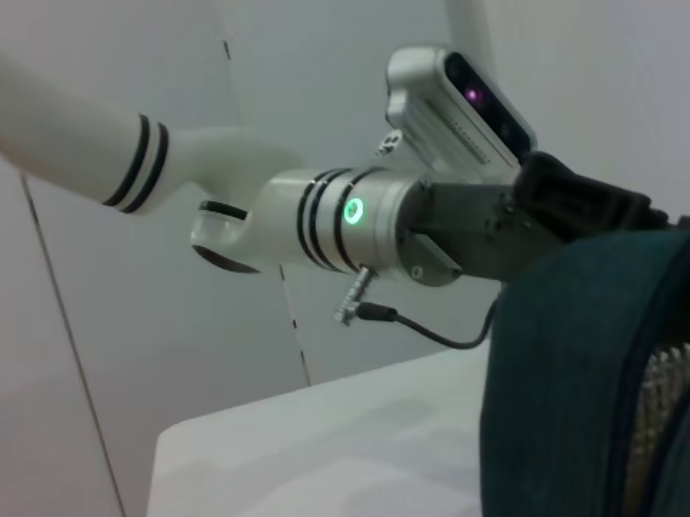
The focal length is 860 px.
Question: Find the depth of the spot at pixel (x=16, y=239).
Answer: 143.6 cm

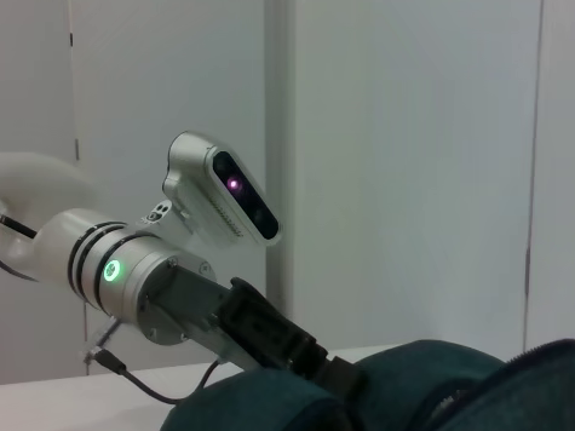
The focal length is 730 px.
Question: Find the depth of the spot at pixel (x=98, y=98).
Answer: 148.2 cm

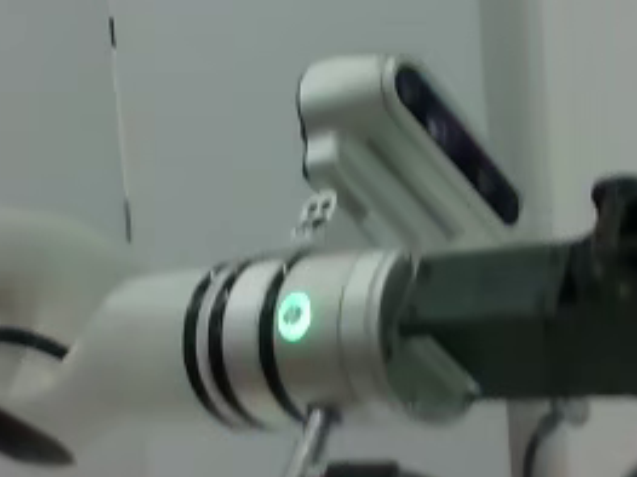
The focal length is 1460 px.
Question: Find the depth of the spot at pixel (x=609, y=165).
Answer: 126.6 cm

